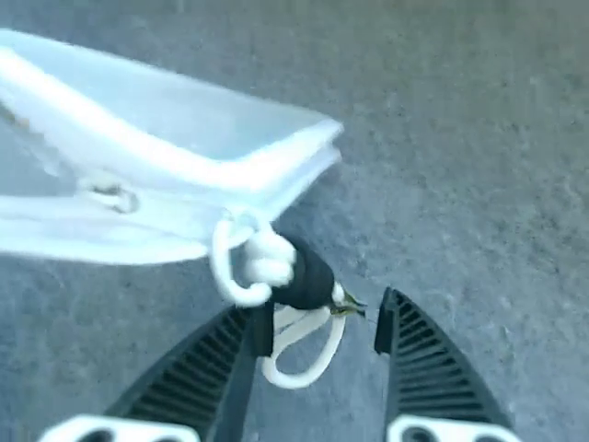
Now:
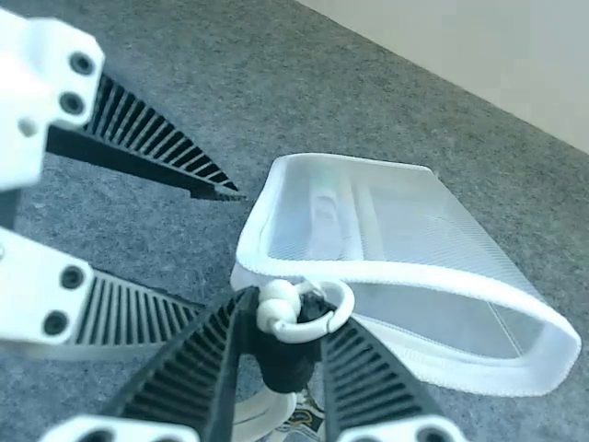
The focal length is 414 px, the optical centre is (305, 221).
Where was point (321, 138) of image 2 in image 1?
[426, 111]
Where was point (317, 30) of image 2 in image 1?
out of view
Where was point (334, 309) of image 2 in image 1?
moved
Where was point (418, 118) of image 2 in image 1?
[558, 61]
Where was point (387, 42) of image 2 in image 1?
out of view
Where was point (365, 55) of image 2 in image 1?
out of view
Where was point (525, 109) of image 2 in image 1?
out of view
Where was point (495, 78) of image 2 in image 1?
out of view
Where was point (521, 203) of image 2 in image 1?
out of view
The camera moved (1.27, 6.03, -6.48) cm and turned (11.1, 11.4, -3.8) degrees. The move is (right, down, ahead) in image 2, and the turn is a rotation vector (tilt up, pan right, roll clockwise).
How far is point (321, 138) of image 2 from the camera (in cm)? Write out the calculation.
Same point in image 1: (426, 111)
Lens distortion: small
Corrected for the turn = (426, 111) rotated by (-11.1, -11.4, 3.8) degrees = (342, 201)
Parallax in y = 201 - 138 = 63 px
Pixels from centre = 201 - 221 = -20 px
Depth = (focal length × move down - pixels from centre × move ahead) / parallax = (414 × 6.03 - (-20) × (-6.48)) / 63 = (2496.42 - 129.6) / 63 = 2366.82 / 63 = 37.6 cm
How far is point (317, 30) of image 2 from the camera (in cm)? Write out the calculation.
Same point in image 1: out of view, so can't triangulate
Estimated depth ≈ 49.6 cm
